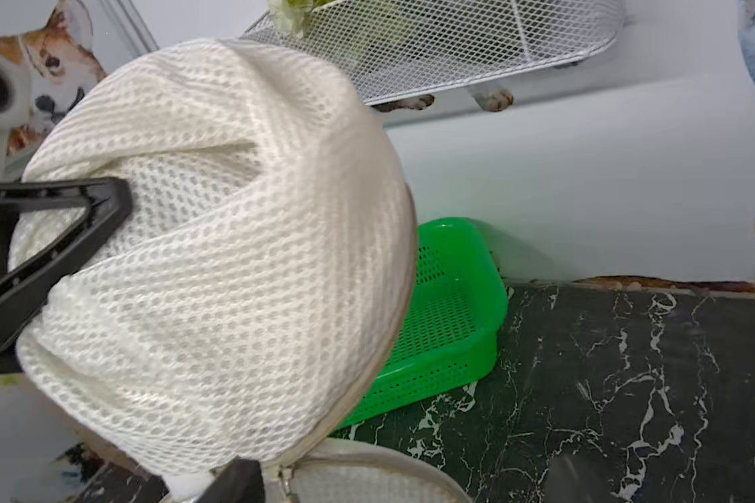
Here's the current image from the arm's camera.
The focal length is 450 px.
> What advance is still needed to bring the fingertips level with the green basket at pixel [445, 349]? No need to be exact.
about 0.33 metres
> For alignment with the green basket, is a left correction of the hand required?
no
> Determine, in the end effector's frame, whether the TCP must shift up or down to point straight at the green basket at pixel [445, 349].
down
